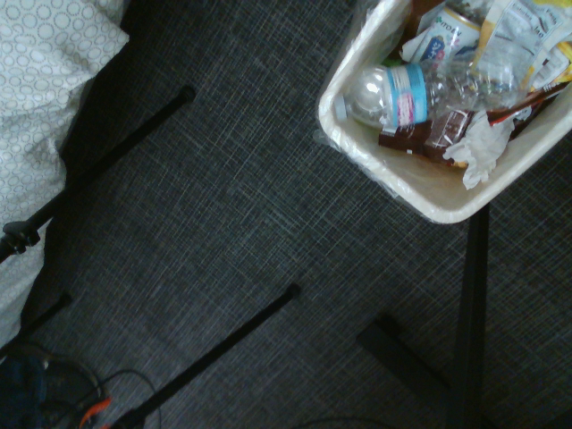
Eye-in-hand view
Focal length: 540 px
Is the point at (198, 239) or is the point at (98, 391) the farther one from the camera?
=> point at (98, 391)
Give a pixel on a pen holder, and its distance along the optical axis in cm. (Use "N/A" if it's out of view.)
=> N/A
Find the depth of the crumpled white wrapper @ (483, 143). Use cm. (Use "N/A" if it's out of view.)
=> 62.0
In this picture, how far from the camera is the bottle @ (407, 94) in cm? (Use "N/A" if it's out of view.)
=> 59.7
